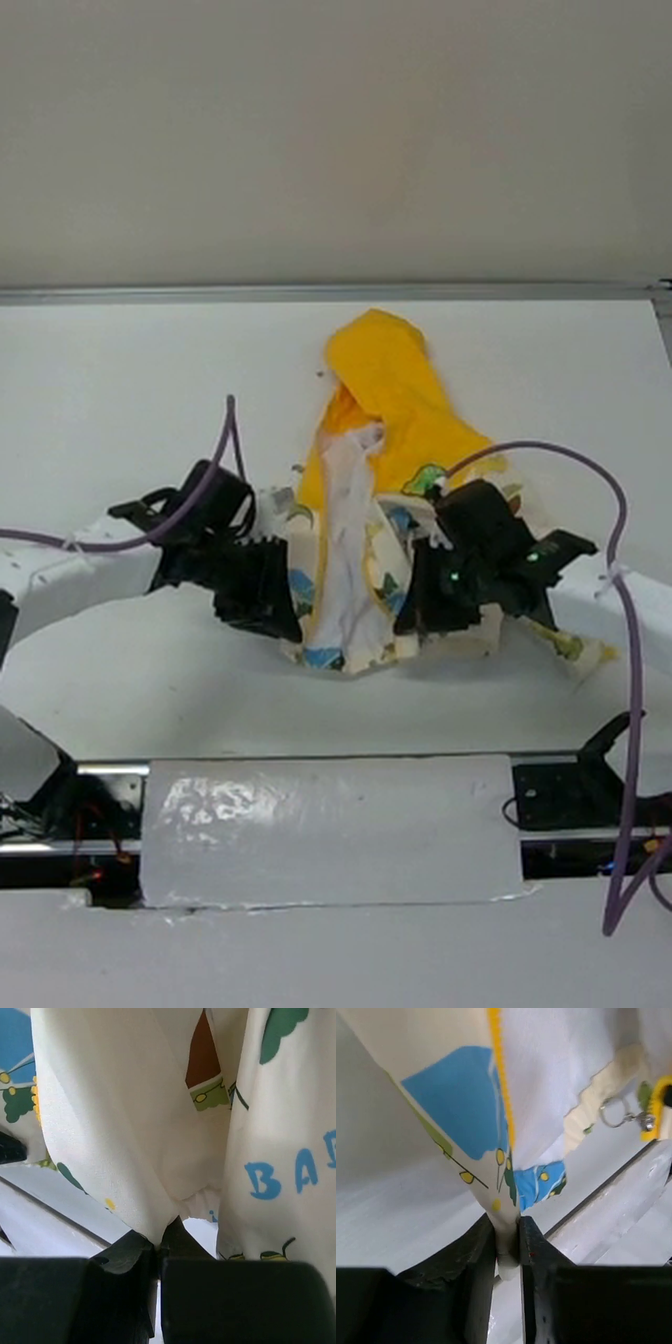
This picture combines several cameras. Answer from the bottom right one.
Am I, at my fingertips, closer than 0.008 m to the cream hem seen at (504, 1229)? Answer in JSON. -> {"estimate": false}
